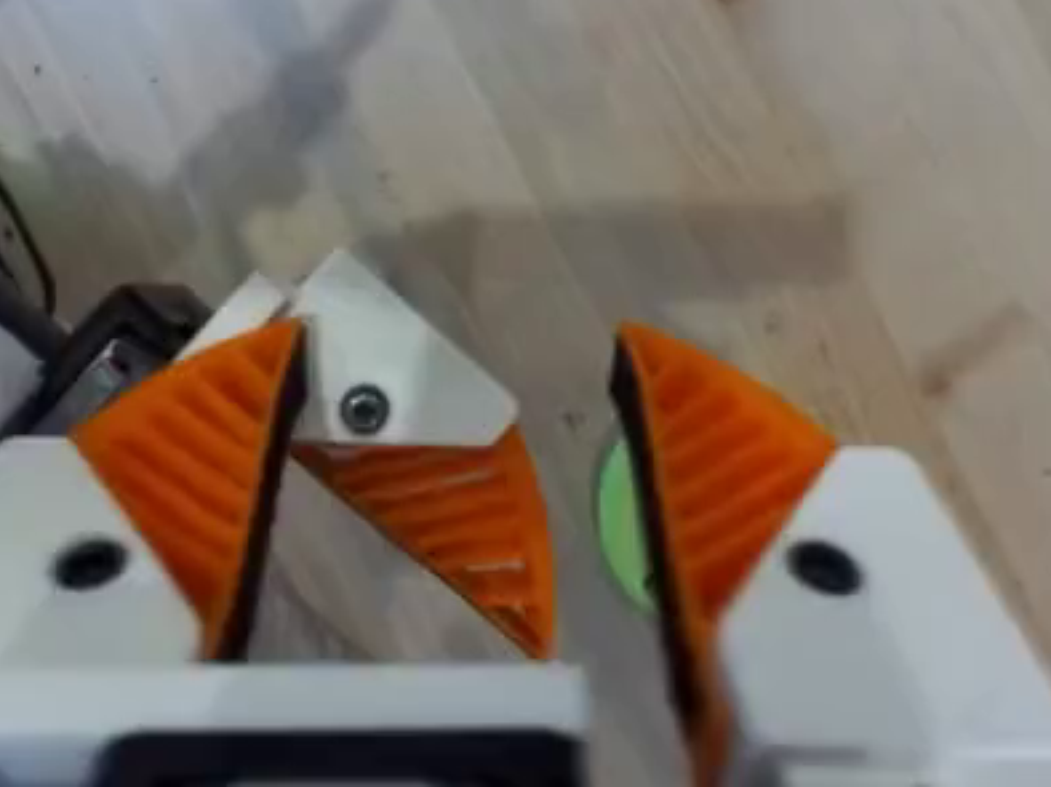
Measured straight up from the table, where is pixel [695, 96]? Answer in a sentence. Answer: It's 0.000 metres up.
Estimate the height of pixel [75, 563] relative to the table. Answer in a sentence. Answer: It's 0.282 metres up.
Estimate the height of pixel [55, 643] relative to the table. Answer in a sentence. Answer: Its height is 0.293 metres.
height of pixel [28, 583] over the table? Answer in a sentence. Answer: It's 0.287 metres up.
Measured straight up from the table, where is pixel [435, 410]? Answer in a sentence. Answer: Its height is 0.171 metres.
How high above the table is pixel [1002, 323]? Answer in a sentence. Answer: It's 0.000 metres up.
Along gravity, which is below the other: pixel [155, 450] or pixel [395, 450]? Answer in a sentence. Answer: Pixel [395, 450] is lower.
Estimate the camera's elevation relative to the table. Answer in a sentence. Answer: The camera is at 0.368 metres.
